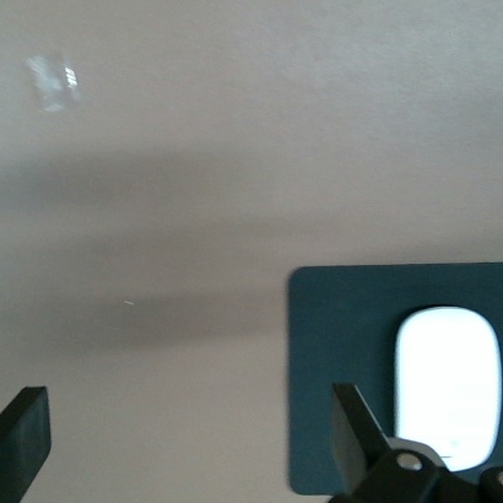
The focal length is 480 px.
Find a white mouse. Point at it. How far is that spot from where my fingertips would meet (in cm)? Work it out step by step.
Where the fingertips would meet: pixel (192, 393), depth: about 16.4 cm
White mouse: pixel (448, 367), depth: about 27.5 cm
Ahead = object depth - fingertip depth = 27.5 - 16.4 = 11.1 cm
Right of the fingertips: about 14.2 cm
Down from the fingertips: about 2.7 cm
Straight-line distance = sqrt(ahead^2 + right^2 + down^2) = sqrt(11.1^2 + 14.2^2 + 2.7^2) = 18.2 cm
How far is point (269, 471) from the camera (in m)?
0.317
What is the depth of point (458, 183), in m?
0.271
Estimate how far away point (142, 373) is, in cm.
30.4
